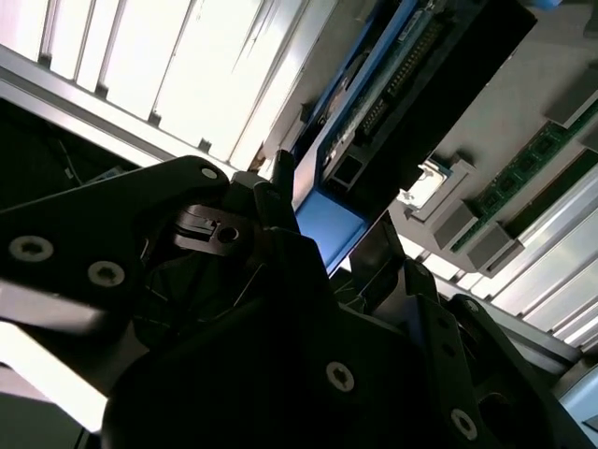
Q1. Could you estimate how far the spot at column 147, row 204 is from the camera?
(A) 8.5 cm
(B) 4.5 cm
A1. (A)

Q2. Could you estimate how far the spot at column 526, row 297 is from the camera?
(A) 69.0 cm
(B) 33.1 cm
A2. (B)

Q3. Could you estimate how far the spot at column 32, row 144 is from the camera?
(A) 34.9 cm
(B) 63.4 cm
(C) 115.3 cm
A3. (C)

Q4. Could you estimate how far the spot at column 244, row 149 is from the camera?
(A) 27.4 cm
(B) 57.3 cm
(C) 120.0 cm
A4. (A)

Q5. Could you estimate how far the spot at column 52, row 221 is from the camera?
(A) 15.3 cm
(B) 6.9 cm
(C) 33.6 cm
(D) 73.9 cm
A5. (B)

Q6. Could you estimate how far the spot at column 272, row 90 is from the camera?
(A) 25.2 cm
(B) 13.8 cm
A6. (A)

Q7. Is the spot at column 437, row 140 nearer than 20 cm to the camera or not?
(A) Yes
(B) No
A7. (A)

